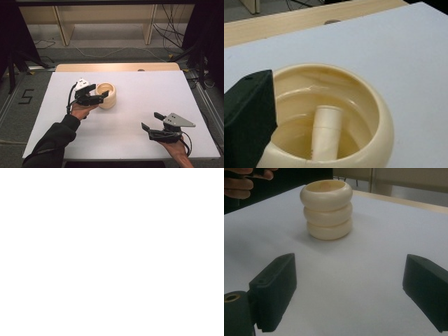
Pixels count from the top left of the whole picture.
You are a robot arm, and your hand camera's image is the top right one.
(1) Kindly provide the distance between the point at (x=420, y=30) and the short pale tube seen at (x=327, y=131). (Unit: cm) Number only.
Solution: 35.2
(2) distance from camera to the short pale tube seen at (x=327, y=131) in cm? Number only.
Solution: 20.1
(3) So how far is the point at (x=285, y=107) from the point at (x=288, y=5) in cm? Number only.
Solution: 186.1
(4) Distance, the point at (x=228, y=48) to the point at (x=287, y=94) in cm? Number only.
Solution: 19.5
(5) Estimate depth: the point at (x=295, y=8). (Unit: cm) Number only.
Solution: 188.0
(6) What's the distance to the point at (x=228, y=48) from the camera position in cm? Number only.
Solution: 34.7
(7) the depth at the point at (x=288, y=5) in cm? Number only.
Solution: 192.1
